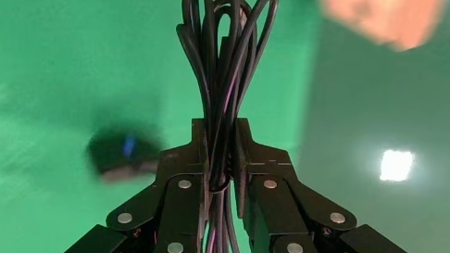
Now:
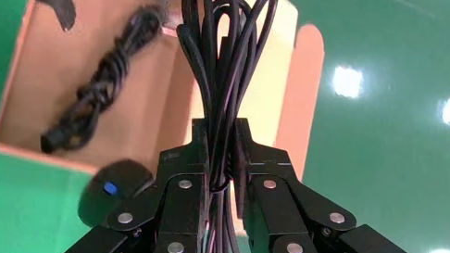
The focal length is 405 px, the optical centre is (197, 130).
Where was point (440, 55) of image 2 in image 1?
out of view
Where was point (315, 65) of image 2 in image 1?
out of view
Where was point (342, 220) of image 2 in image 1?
on the gripper
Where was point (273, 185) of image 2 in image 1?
on the gripper
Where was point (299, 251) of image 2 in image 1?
on the gripper
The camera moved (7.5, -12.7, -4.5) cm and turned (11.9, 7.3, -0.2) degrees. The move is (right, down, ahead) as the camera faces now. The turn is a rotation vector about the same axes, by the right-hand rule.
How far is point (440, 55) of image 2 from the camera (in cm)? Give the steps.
In image 1: out of view, so can't triangulate
Estimated depth ≈ 74.0 cm
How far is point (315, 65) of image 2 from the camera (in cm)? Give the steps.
In image 1: out of view, so can't triangulate
Estimated depth ≈ 59.1 cm
